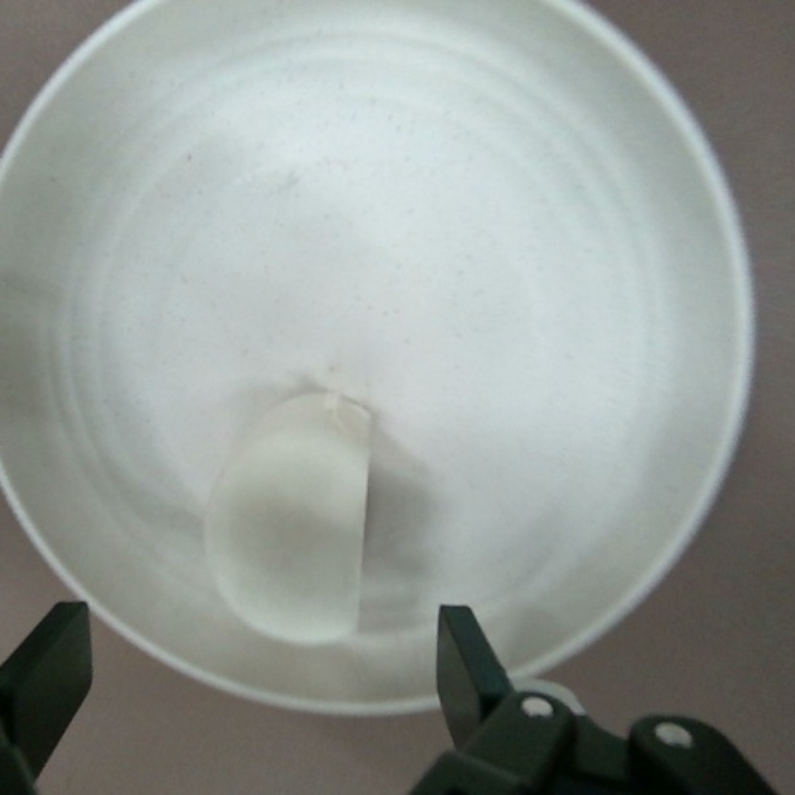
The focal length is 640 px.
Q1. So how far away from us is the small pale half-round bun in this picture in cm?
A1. 16.1

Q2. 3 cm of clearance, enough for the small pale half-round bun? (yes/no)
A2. No

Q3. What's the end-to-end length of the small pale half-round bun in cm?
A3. 6.6

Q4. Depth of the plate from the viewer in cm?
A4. 17.0

